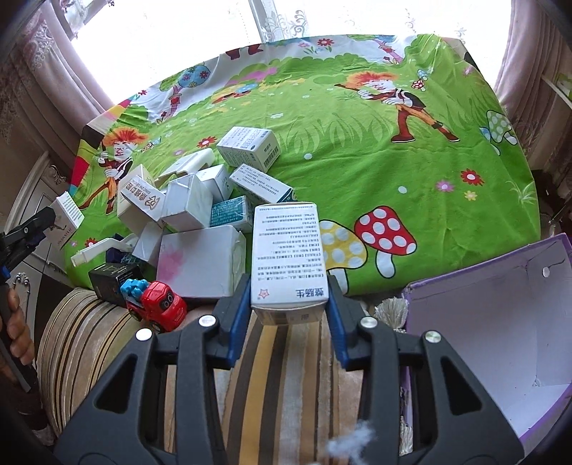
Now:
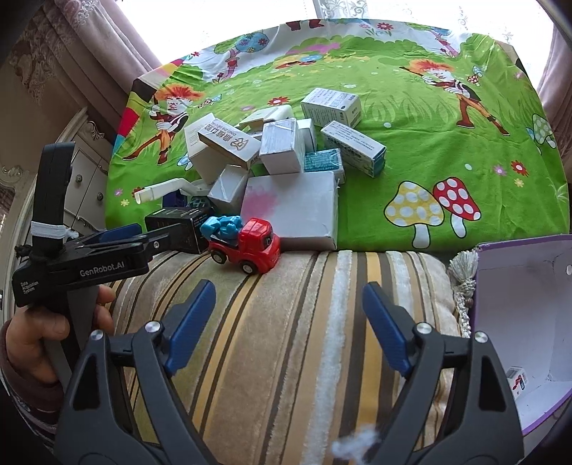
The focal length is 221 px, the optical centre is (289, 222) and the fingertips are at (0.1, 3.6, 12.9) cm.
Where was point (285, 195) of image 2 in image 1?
[189, 253]
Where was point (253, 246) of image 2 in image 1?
[153, 309]
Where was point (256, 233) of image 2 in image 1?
[153, 297]
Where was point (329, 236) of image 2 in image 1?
[225, 296]
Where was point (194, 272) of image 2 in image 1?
[121, 329]
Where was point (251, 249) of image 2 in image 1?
[153, 312]
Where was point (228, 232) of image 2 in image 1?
[136, 295]
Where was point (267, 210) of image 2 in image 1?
[177, 269]
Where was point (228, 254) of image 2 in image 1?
[140, 314]
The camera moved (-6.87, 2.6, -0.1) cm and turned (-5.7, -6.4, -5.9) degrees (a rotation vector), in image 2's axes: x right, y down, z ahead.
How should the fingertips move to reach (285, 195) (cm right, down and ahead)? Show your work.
Same point in image 1: (189, 253)
Lens distortion: too large to triangulate
Estimated depth ≈ 20.0 cm
Right of the camera = (x − centre x) × depth / focal length = (285 − 289) × 20.0 / 221 = -0.4 cm
Down from the camera = (y − centre y) × depth / focal length = (195 − 222) × 20.0 / 221 = -2.4 cm
From the fingertips = (right, down, depth) − fingertips = (-0.4, -2.4, 20.0) − (0.1, 3.6, 12.9) = (-0.5, -6.0, 7.1) cm
If I closed now, would that point be between the fingertips? no
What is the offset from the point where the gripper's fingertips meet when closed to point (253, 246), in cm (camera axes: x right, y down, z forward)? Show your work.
Same point in image 1: (153, 309)
Lens distortion: too large to triangulate
Estimated depth ≈ 15.6 cm
Right of the camera = (x − centre x) × depth / focal length = (253 − 289) × 15.6 / 221 = -2.5 cm
Down from the camera = (y − centre y) × depth / focal length = (246 − 222) × 15.6 / 221 = 1.7 cm
From the fingertips = (right, down, depth) − fingertips = (-2.5, 1.7, 15.6) − (0.1, 3.6, 12.9) = (-2.6, -1.9, 2.7) cm
If I closed now, would that point be between the fingertips? no
